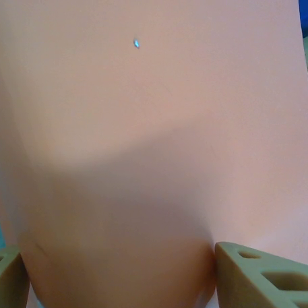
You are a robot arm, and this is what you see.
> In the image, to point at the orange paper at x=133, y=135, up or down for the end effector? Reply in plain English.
Judging by the wrist camera, the tool tip reaches alignment with the orange paper at x=133, y=135 by moving up.
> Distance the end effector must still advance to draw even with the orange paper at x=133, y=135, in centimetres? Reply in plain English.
The gripper's remaining advance to be level with the orange paper at x=133, y=135 is 0.7 centimeters.
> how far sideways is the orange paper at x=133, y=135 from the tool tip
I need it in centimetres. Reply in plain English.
To line the gripper up with the orange paper at x=133, y=135, it needs to move 0.4 centimeters to the right.
